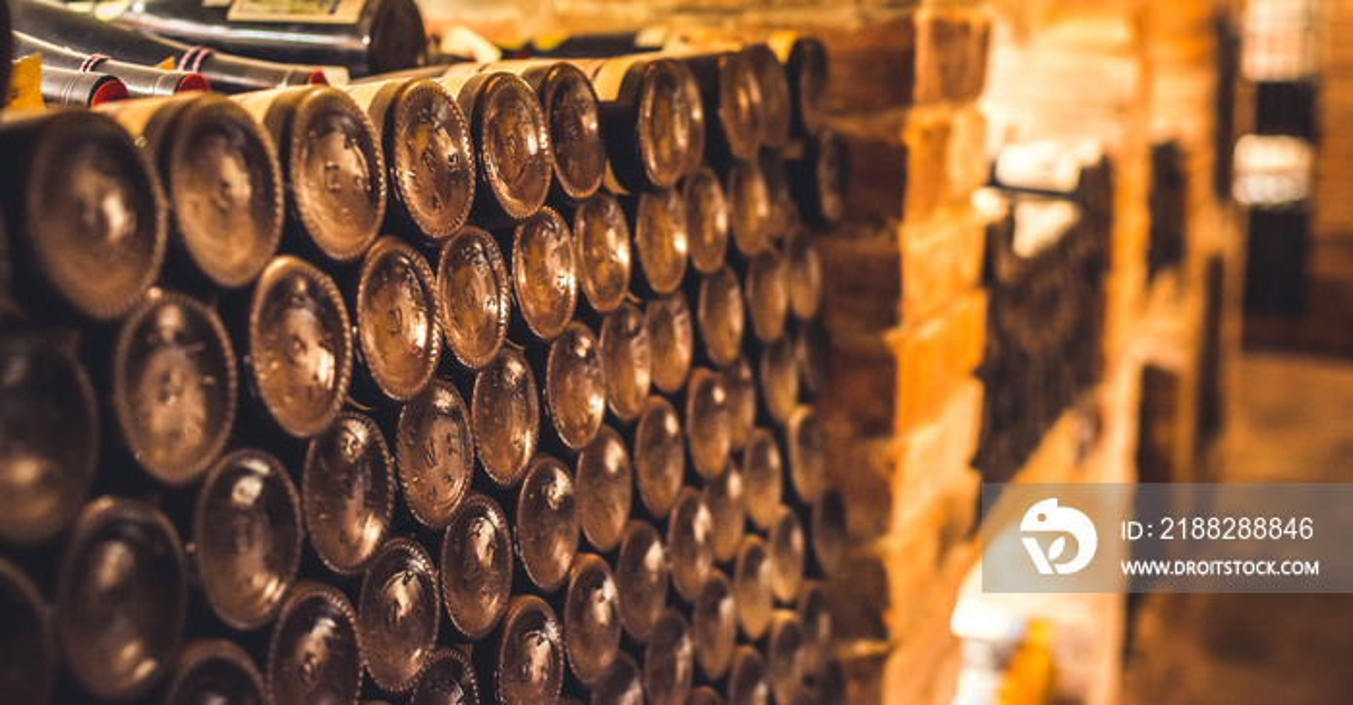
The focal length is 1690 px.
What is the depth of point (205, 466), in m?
0.665
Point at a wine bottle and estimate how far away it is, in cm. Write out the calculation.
Position in the image: (172, 387)
Endpoints: (169, 292), (176, 485)
Apparent size = √((176 − 169)² + (485 − 292)²) = 193 px
True size ≈ 7.5 cm
Depth = focal length × true size ÷ apparent size = 1690 × 7.5 ÷ 193 = 65.7 cm
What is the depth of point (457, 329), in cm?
77.6
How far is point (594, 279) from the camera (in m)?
0.870
